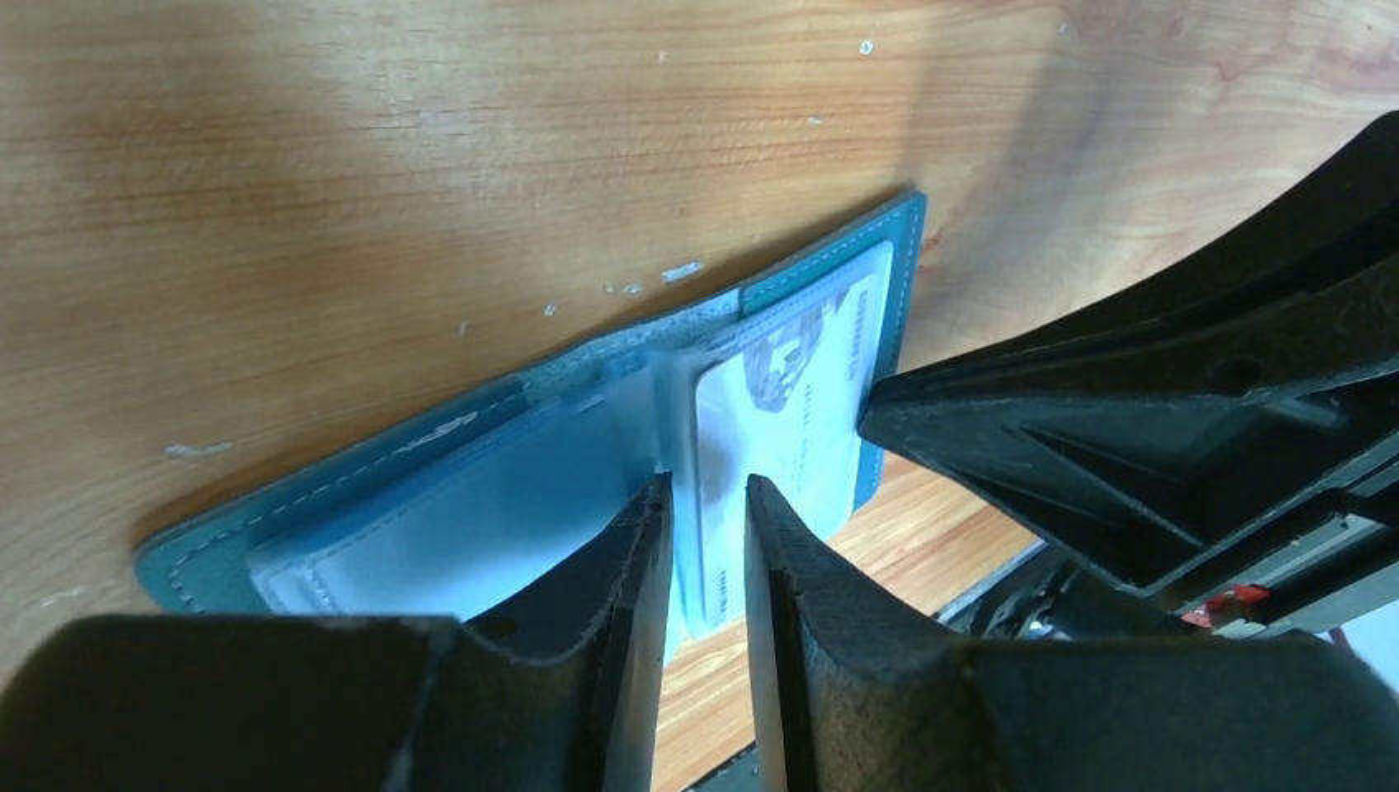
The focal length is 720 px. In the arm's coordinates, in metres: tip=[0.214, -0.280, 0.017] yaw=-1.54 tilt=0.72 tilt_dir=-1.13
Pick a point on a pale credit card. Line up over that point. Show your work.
Pale credit card: at (779, 396)
Spot straight below the gripper: (705, 486)
Gap right in the image: about 0.020 m
Gap up in the image: about 0.013 m
Image right, in the arm's axes = (cos(yaw), sin(yaw)) = (cos(-1.54), sin(-1.54)) = (0.031, -1.000)
Image up, in the arm's axes = (-sin(yaw), cos(yaw)) = (1.000, 0.031)
Move = gap right * image right + gap up * image up = 0.020 * (0.031, -1.000) + 0.013 * (1.000, 0.031) = (0.014, -0.020) m
Goal = tip + move = (0.214, -0.280) + (0.014, -0.020) = (0.228, -0.300) m
Length of the move = sqrt(0.014^2 + (-0.020)^2) = 0.024 m
Lined up before moving (within 0.02 m)? 0.024 >= 0.02, so no
